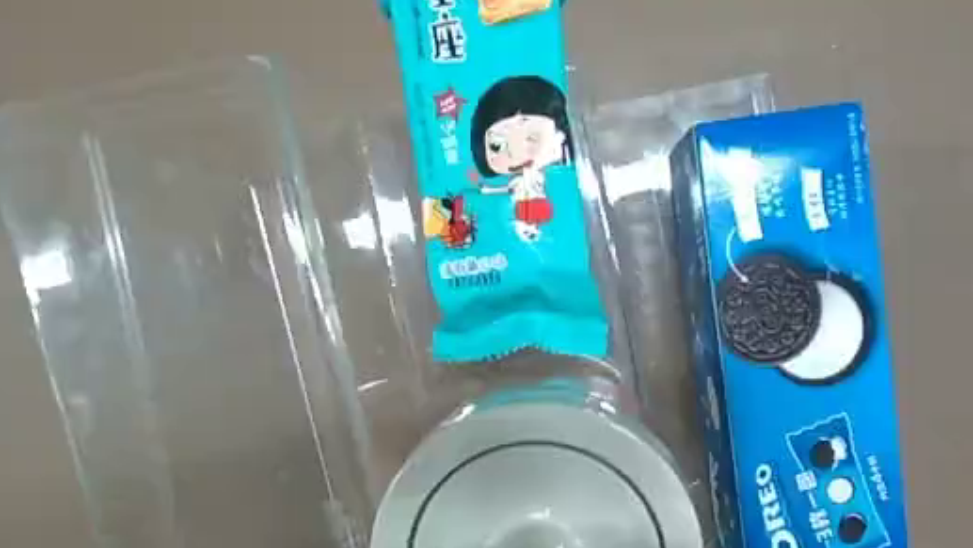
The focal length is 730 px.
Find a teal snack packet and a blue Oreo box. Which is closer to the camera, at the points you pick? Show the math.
Teal snack packet: at (473, 6), depth ≈ 20.5 cm
Blue Oreo box: at (768, 189), depth ≈ 25.3 cm
Compare the depths: 20.5 < 25.3
Closer to the camera: teal snack packet
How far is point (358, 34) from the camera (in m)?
0.323
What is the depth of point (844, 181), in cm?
25.4
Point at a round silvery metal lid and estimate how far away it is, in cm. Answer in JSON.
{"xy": [539, 496], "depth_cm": 16.4}
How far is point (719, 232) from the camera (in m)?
0.254
